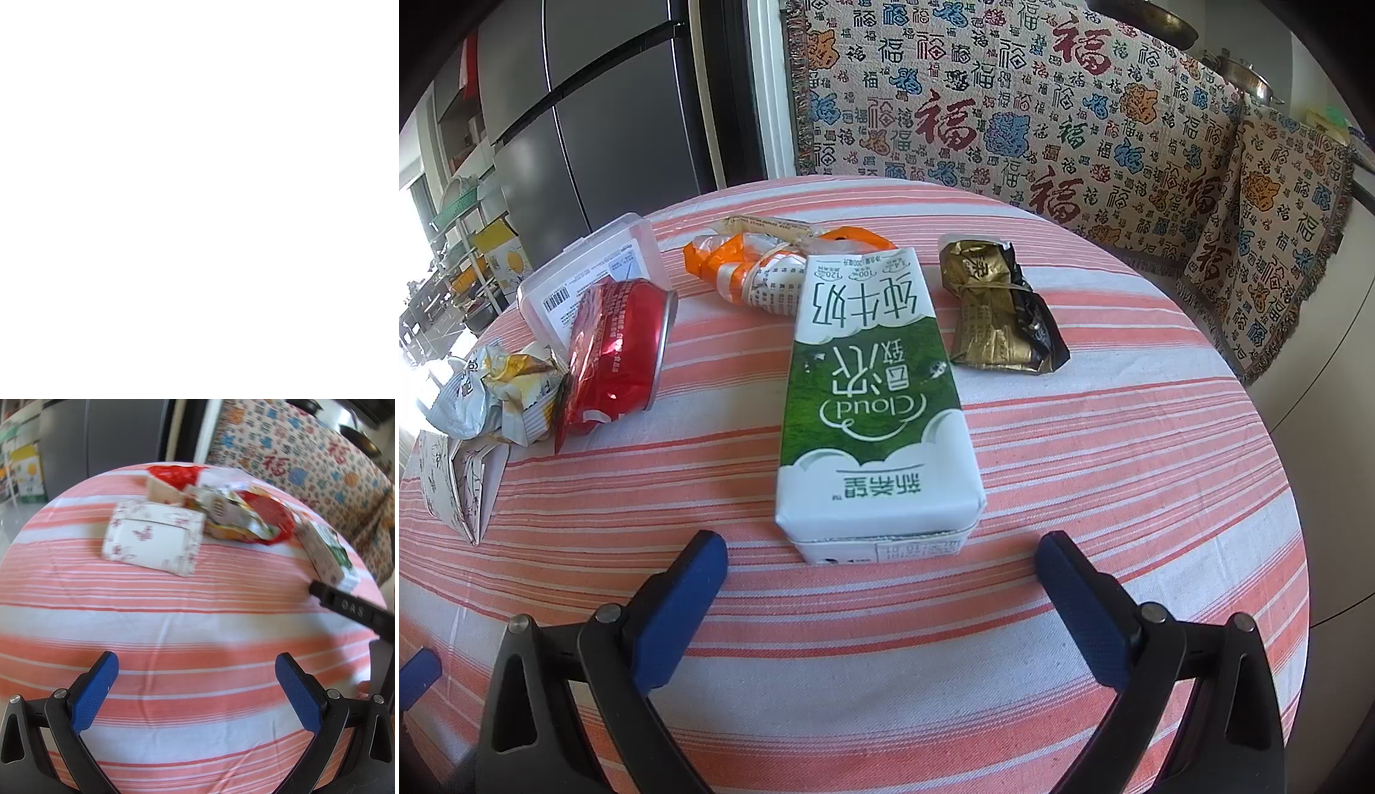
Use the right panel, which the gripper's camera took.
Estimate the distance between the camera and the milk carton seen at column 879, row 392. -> In camera coordinates, the milk carton seen at column 879, row 392 has a depth of 9.5 cm.
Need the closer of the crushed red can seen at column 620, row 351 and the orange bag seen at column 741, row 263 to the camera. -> In the depth comparison of the crushed red can seen at column 620, row 351 and the orange bag seen at column 741, row 263, the closer one is the crushed red can.
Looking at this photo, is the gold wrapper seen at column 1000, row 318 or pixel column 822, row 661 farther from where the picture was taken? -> Of the gold wrapper seen at column 1000, row 318 and pixel column 822, row 661, the more remote from the camera is the gold wrapper seen at column 1000, row 318.
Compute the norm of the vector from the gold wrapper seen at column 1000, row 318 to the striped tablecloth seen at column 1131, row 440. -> The vector from the gold wrapper seen at column 1000, row 318 to the striped tablecloth seen at column 1131, row 440 has a length of 7.6 cm.
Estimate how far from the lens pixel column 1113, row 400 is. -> Judging by eye, pixel column 1113, row 400 is 14.4 cm from the camera.
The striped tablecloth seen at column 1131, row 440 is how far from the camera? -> In camera coordinates, the striped tablecloth seen at column 1131, row 440 has a depth of 13.1 cm.
